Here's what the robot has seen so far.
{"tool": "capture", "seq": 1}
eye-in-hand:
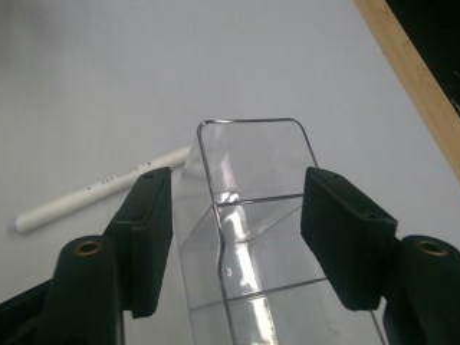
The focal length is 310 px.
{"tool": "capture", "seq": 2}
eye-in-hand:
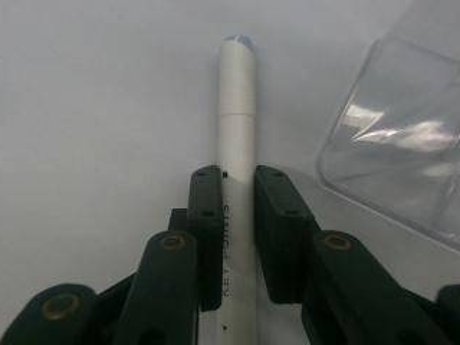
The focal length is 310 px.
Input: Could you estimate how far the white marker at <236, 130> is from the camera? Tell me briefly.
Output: It's about 8.9 cm away.
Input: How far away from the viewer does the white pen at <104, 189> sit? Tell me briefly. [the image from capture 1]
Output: 21.8 cm from the camera.
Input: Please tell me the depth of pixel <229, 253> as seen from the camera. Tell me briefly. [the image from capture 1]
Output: Approximately 23.7 cm.
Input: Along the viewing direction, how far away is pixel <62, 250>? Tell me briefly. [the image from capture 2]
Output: The camera is 10.9 cm from pixel <62, 250>.
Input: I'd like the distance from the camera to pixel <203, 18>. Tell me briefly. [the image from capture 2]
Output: Looks like 11.7 cm.
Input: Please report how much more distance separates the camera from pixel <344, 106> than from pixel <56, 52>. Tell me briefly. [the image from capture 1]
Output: Pixel <344, 106> is 8.5 cm farther back.
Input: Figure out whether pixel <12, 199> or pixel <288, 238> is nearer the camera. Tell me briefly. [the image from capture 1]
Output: Pixel <12, 199> sits closer.
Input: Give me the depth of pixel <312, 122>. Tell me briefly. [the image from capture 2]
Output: That's 11.3 cm.
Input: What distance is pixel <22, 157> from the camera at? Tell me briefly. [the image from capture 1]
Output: Maybe 21.7 cm.
